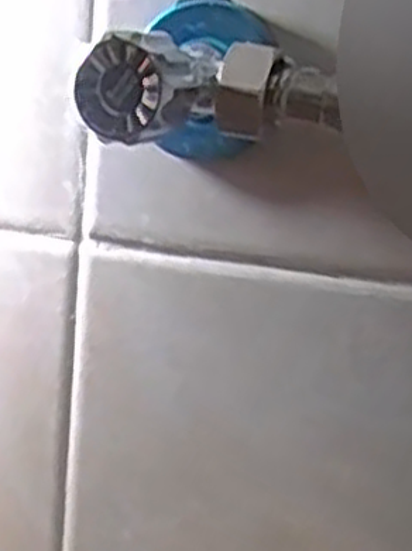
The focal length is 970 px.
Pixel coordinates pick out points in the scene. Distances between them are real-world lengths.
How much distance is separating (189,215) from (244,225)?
0.70 inches

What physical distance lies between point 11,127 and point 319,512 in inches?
6.24

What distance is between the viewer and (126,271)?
31.0cm

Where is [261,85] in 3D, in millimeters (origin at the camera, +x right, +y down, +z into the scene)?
(14, -48, 253)

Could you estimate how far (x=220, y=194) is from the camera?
292 mm

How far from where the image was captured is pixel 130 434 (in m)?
0.315

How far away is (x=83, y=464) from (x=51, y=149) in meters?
0.106

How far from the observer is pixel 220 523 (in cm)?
31.2

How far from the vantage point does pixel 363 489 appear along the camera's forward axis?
298 millimetres

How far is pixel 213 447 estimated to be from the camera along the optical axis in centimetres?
30.7

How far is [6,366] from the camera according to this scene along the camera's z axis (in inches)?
12.91

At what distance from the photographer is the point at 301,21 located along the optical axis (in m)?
0.279

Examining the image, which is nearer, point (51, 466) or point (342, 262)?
point (342, 262)

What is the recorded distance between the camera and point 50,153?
313 mm

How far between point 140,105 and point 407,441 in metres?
0.131

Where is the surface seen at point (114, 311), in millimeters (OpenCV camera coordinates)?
(-29, 12, 311)

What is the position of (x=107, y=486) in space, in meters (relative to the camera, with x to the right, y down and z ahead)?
(-0.033, 0.072, 0.322)

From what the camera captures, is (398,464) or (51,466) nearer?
(398,464)

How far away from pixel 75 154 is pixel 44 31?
0.040m

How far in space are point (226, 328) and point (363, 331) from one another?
0.041 m
